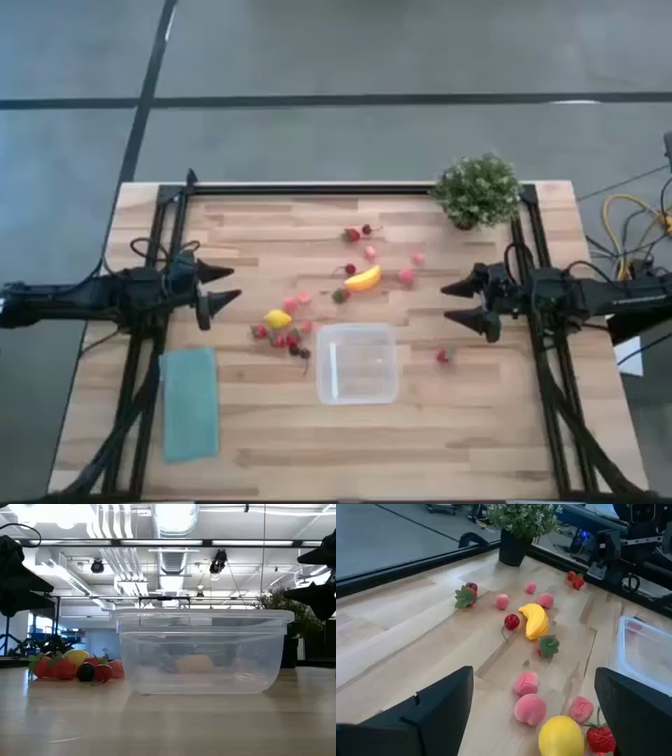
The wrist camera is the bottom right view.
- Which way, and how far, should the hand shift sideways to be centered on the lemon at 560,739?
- Right by 0.029m
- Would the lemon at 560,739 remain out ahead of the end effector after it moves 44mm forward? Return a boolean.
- True
